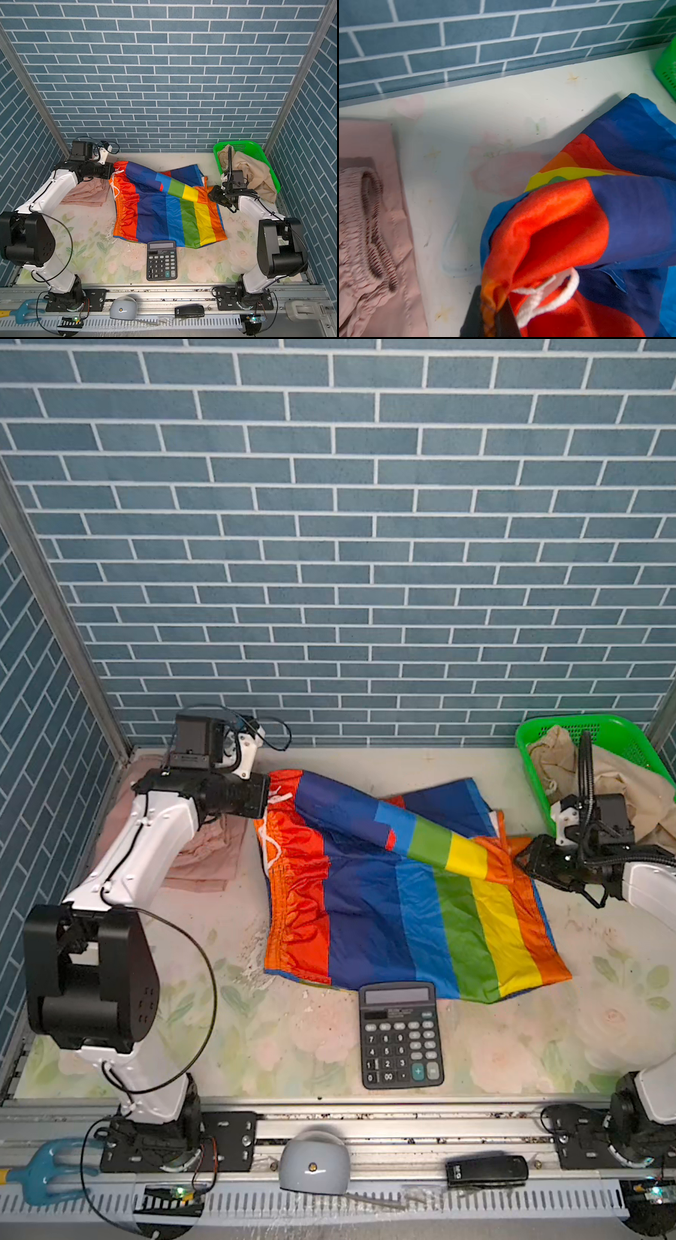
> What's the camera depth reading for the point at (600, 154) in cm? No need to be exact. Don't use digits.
thirty-five centimetres
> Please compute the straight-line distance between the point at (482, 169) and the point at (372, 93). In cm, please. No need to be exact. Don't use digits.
twenty-four centimetres
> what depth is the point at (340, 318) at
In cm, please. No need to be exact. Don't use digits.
eighteen centimetres
